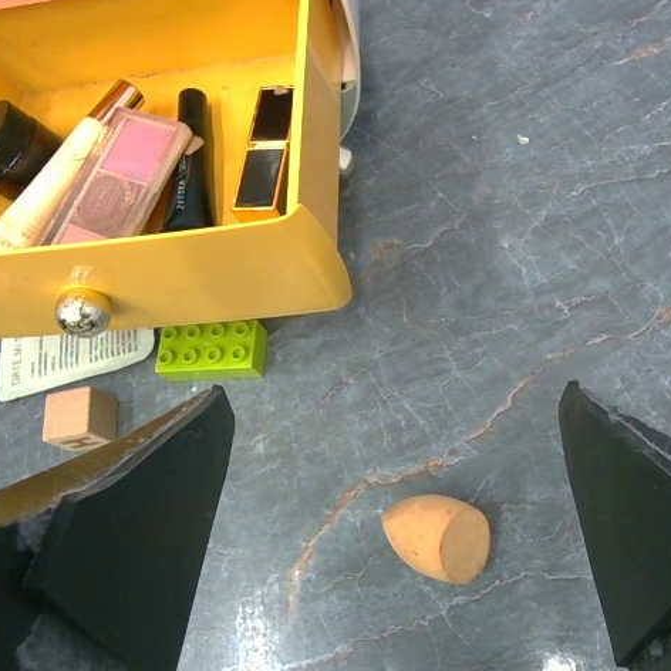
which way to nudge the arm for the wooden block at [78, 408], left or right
left
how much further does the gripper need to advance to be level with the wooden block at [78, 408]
0.11 meters
